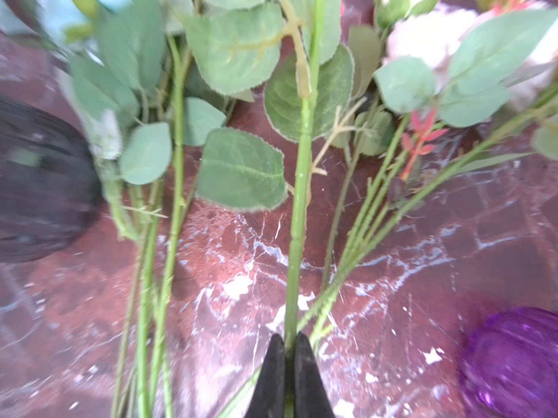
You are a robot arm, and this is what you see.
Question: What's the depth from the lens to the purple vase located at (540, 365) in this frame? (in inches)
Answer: 5.0

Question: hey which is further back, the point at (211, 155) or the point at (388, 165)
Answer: point at (388, 165)

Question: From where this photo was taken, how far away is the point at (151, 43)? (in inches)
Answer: 6.0

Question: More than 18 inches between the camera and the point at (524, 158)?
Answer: No

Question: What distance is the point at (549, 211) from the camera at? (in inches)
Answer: 7.4

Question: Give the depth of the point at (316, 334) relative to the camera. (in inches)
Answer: 6.7

